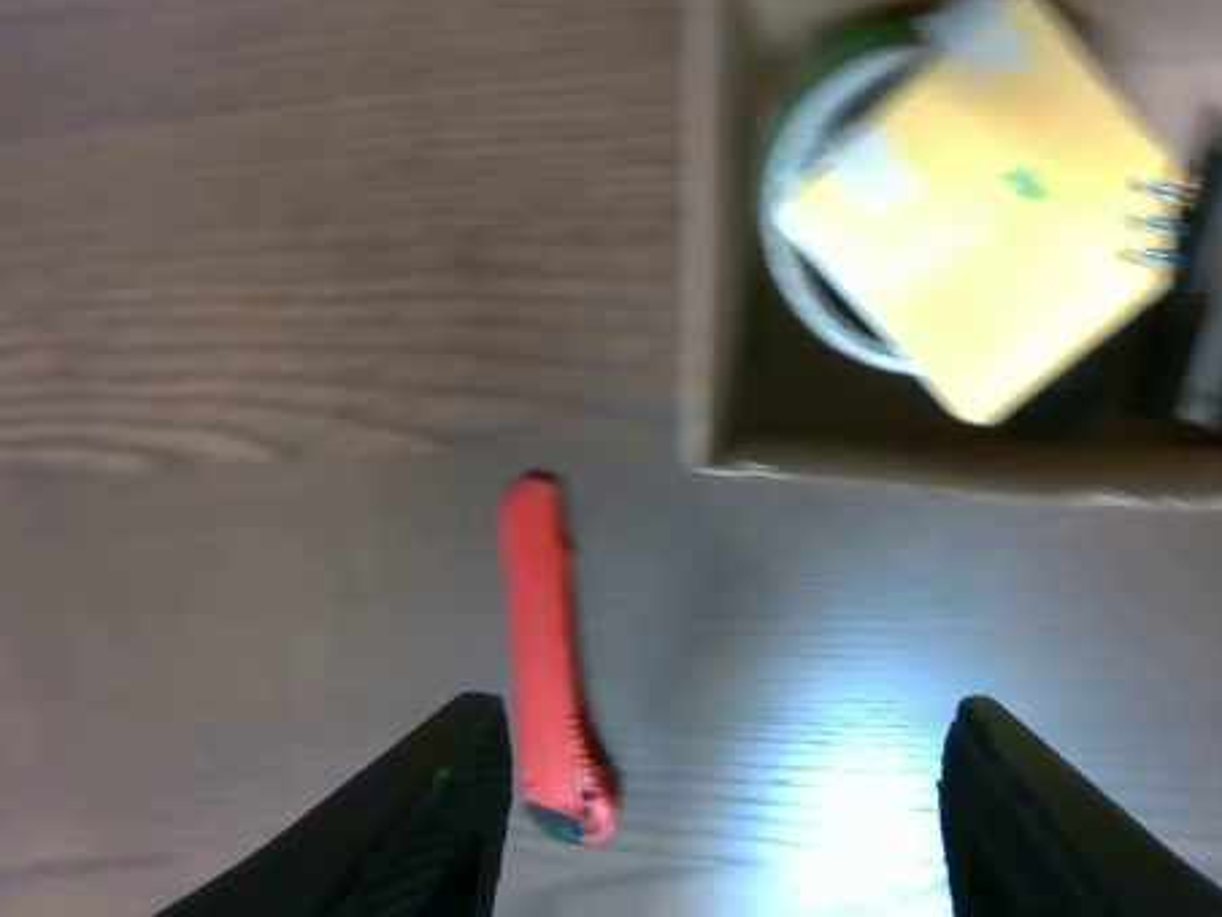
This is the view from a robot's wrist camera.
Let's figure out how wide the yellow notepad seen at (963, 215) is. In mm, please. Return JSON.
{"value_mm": 77}
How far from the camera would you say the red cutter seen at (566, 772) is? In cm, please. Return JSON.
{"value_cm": 35.2}
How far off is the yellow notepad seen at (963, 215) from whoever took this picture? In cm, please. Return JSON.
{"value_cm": 21.2}
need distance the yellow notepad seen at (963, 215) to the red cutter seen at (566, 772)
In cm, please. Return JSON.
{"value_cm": 26.4}
